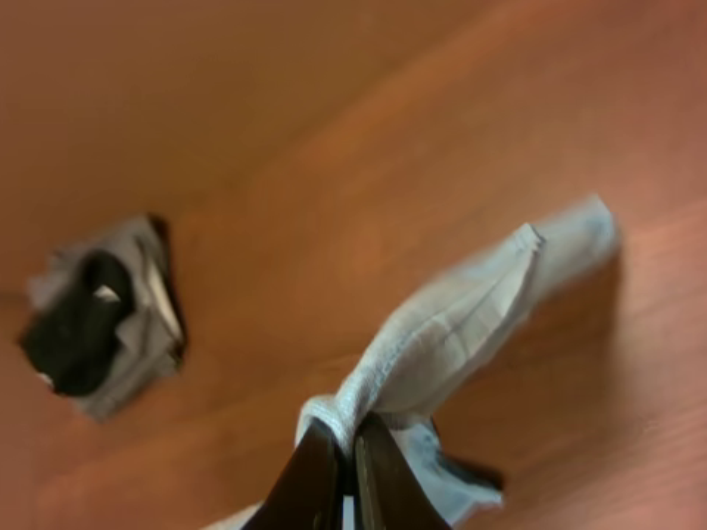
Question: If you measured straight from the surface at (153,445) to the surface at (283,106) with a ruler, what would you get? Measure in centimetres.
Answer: Around 57.6 cm, point to point.

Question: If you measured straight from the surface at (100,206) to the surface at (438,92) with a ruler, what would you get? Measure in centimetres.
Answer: About 57.4 cm apart.

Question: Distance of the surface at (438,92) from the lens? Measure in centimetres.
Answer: Estimated at 65.6 cm.

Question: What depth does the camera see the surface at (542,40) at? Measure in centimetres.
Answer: Roughly 59.3 cm.

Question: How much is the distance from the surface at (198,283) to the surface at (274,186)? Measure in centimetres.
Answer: Roughly 21.4 cm in a straight line.

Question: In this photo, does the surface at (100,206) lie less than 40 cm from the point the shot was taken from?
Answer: no

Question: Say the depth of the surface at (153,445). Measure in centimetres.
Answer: The depth is 76.8 cm.

